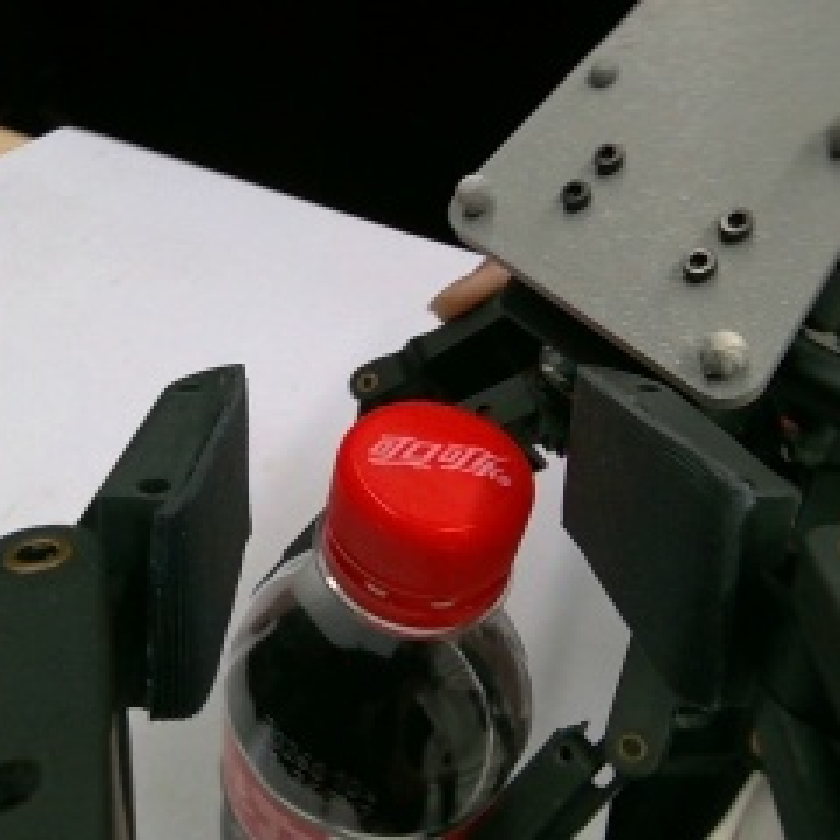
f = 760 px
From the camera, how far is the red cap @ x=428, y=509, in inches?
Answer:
The red cap @ x=428, y=509 sits 4.4 inches from the camera.
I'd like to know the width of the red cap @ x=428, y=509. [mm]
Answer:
From the image, the width of the red cap @ x=428, y=509 is estimated at 29 millimeters.
